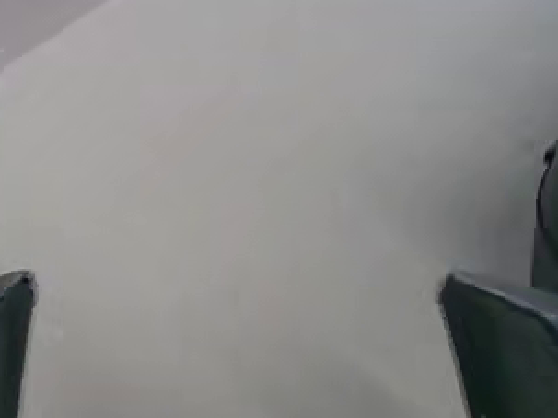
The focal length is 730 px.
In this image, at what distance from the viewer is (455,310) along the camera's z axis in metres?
0.106

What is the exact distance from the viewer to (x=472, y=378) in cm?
9.9

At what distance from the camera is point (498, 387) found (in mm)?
90

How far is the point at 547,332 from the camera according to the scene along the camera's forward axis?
7.8cm

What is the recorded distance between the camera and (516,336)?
0.085 m

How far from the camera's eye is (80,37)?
276mm
